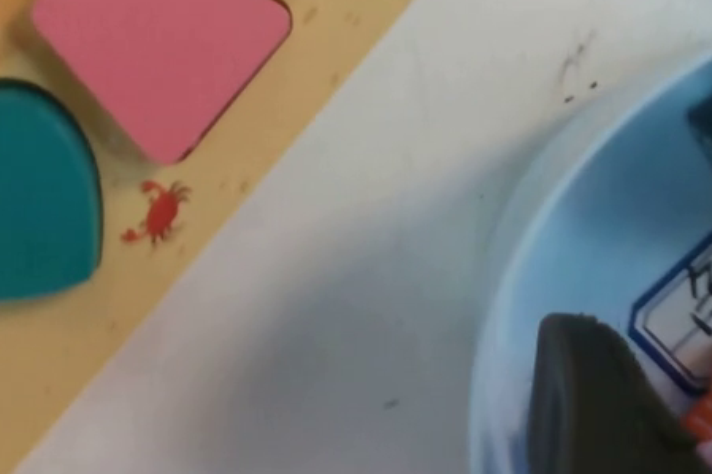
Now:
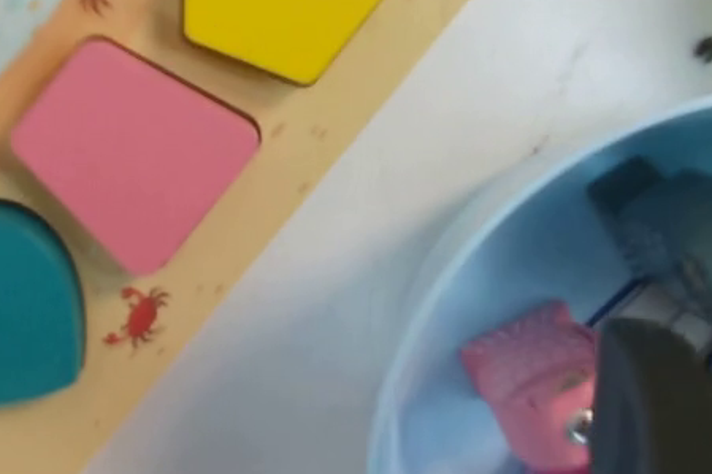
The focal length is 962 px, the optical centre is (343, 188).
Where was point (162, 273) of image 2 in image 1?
[184, 165]
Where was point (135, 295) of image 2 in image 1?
[155, 189]
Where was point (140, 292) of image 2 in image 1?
[161, 186]
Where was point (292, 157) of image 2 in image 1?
[324, 49]
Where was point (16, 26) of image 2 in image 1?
out of view
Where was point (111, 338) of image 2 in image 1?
[130, 235]
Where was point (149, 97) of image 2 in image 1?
out of view
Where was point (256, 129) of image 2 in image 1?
[287, 13]
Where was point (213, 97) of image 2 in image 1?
out of view
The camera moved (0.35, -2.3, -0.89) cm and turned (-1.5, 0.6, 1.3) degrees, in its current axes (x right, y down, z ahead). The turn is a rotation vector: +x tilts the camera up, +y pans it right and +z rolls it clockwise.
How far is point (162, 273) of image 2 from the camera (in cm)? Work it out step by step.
Match in image 1: (184, 165)
Lens distortion: small
Without the rotation = (184, 165) rotated by (1.5, -0.6, -1.3) degrees = (173, 143)
Parallax in y = 143 - 273 = -130 px
Pixels from centre = 143 - 188 = -45 px
Depth = (focal length * move down - pixels from centre * move ahead) / parallax = (962 * (-2.3) - (-45) * (-0.89)) / (-130) = (-2212.6 - 40.05) / (-130) = -2252.65 / (-130) = 17.3 cm
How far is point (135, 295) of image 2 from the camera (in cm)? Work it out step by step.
Match in image 1: (155, 189)
Lens distortion: small
Without the rotation = (155, 189) rotated by (1.5, -0.6, -1.3) degrees = (144, 168)
Parallax in y = 168 - 295 = -127 px
Pixels from centre = 168 - 188 = -20 px
Depth = (focal length * move down - pixels from centre * move ahead) / parallax = (962 * (-2.3) - (-20) * (-0.89)) / (-127) = (-2212.6 - 17.8) / (-127) = -2230.4 / (-127) = 17.6 cm
